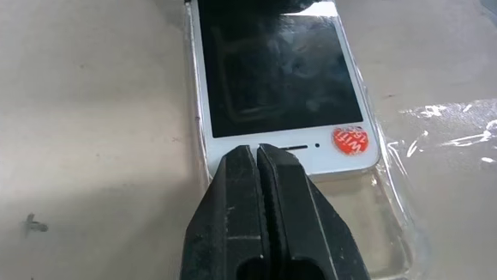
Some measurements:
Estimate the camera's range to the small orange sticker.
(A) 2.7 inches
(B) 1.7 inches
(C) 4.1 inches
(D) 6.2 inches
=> (C) 4.1 inches
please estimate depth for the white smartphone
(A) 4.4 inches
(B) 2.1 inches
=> (A) 4.4 inches
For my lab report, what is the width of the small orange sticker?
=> 0.4 inches
